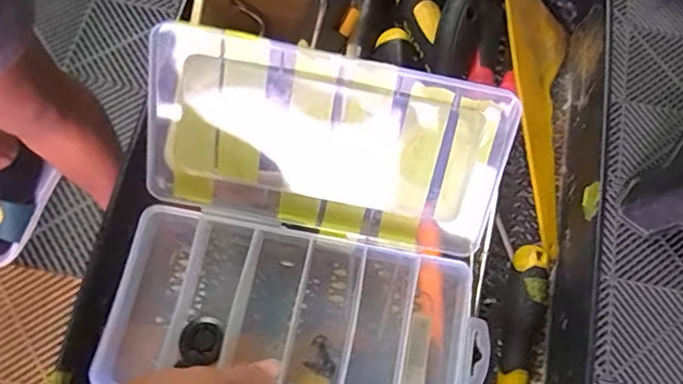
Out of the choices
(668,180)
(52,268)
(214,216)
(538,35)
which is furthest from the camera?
(52,268)

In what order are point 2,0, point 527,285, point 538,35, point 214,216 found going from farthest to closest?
point 2,0, point 538,35, point 527,285, point 214,216

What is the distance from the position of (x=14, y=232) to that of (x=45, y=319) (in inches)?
6.76

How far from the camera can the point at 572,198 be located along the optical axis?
0.421m

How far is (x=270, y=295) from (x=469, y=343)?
0.161m

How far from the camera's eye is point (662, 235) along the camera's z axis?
1081 mm

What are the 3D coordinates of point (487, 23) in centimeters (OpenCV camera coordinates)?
(11.9, -13.7, 45.4)

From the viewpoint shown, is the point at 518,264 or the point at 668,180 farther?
the point at 668,180

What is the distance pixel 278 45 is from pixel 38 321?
3.295 ft

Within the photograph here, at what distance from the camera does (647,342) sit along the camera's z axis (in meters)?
1.066

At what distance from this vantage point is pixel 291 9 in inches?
16.99

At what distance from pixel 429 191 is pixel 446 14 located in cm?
16.8

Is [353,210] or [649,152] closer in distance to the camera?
[353,210]

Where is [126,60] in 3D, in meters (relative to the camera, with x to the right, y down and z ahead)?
(-0.444, -0.276, 1.236)

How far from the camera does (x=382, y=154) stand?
0.330 m

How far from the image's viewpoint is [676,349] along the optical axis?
1056mm

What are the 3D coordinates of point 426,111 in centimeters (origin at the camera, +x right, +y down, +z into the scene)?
(4.8, -4.5, 31.5)

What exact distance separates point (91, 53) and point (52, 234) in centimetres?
38.8

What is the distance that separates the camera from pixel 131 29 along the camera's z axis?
49.61 inches

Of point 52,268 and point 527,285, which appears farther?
point 52,268

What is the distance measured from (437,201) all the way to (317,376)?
0.424 ft

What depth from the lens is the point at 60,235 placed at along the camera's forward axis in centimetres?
113.1

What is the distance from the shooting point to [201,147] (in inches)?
13.63
